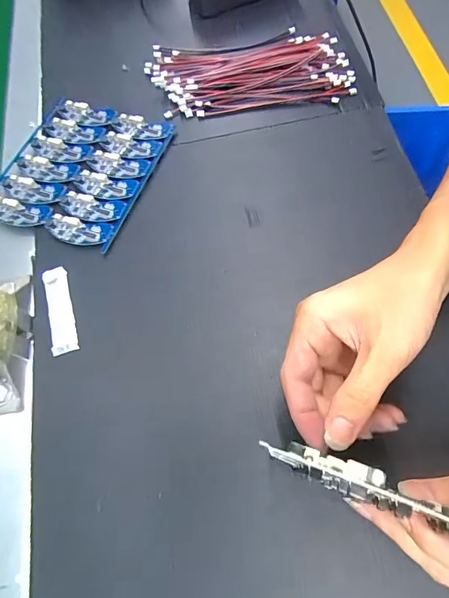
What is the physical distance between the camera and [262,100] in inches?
16.38

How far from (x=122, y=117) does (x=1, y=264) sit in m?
0.188

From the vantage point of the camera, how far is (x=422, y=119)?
94.7 centimetres

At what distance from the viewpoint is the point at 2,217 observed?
0.379m

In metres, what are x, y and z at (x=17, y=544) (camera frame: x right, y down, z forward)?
(-0.139, 0.169, 0.284)

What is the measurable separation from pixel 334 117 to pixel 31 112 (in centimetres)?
44.9

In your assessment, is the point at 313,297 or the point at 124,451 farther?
the point at 124,451

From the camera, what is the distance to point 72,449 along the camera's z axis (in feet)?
1.035

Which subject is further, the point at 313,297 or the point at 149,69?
the point at 149,69

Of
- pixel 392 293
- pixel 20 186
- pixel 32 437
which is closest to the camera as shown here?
pixel 392 293

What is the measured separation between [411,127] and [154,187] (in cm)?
86.3

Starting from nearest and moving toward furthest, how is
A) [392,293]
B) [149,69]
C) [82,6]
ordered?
[392,293] → [149,69] → [82,6]

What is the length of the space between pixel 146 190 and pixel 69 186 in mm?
72

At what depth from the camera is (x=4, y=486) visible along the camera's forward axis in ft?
0.994

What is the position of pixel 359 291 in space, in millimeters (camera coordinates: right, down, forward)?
(79, -4, 218)

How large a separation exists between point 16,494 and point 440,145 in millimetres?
1122

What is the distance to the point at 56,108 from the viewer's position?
432 millimetres

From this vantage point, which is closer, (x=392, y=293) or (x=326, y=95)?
(x=392, y=293)

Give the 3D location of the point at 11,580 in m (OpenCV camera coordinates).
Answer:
(-0.138, 0.186, 0.274)

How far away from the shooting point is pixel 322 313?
216 mm

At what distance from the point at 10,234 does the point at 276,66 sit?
1.054 feet

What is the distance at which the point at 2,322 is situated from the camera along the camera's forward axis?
301 millimetres

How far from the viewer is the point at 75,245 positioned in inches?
14.27
